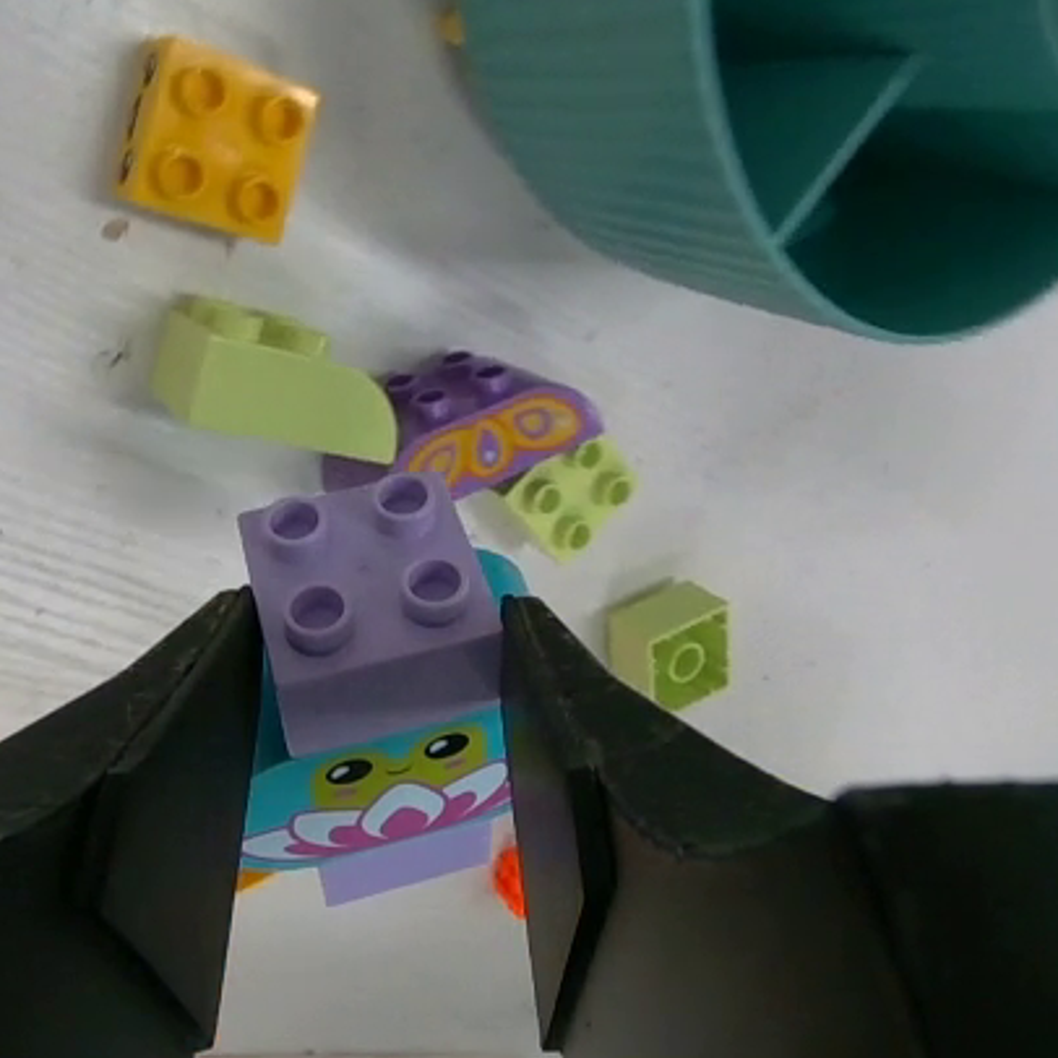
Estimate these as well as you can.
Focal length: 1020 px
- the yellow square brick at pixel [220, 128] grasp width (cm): 3.4
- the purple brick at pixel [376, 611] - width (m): 0.031
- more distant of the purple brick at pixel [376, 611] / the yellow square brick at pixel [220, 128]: yellow square brick
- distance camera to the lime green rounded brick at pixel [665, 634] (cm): 30.0
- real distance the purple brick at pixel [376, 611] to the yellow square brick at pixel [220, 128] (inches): 4.3
